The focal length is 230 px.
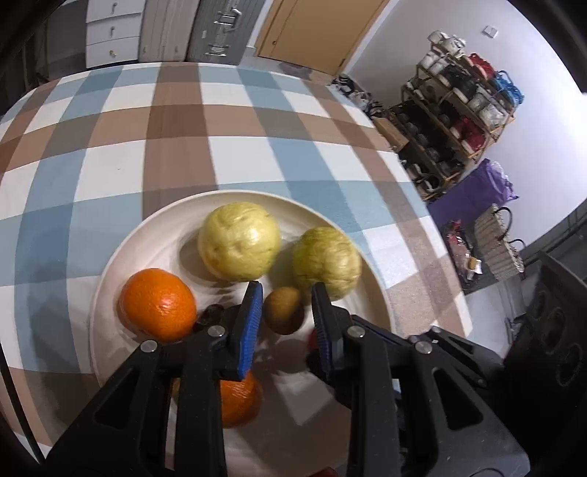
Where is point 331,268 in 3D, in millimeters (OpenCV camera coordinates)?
(25, 21, 125)

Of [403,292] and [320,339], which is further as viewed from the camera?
[403,292]

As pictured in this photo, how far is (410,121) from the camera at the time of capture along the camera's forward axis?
129.0 centimetres

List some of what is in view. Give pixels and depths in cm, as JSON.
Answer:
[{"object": "checked counter", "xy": [176, 121], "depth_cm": 19.8}, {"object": "small brown fruit", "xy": [284, 310], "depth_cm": 11.2}, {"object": "cream plate", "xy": [110, 279], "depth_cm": 9.4}]

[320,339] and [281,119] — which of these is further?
[281,119]

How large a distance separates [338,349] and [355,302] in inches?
4.09

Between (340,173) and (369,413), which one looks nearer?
(369,413)

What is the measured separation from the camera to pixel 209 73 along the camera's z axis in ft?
0.888

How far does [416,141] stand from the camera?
1.221m

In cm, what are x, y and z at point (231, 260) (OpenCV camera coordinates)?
(-2.7, 1.5, 10.7)

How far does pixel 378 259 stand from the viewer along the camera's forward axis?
8.38 inches

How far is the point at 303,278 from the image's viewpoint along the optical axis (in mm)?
131

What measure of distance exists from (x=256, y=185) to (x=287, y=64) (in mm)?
2074

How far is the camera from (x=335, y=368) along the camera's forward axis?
0.064m

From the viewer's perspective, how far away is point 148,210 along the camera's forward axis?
14.6 centimetres

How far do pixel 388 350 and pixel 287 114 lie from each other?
292 mm

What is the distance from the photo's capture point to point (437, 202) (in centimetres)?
118.2

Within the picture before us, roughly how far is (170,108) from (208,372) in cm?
25.9
